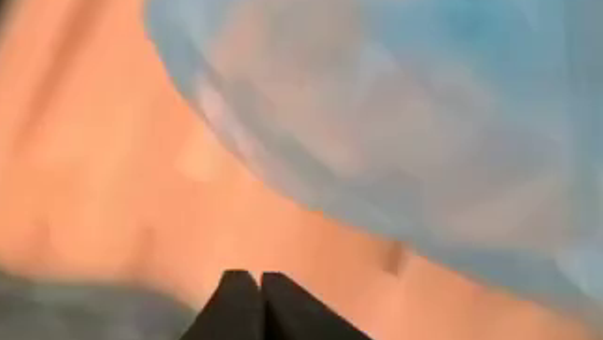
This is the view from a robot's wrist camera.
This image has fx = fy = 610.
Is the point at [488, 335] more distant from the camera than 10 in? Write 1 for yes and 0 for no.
1

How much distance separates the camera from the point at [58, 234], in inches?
17.0 in

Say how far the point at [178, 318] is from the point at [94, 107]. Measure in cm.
17.8 cm

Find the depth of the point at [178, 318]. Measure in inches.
15.4 in

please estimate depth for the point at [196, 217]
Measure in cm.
44.0 cm

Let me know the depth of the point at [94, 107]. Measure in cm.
45.3 cm

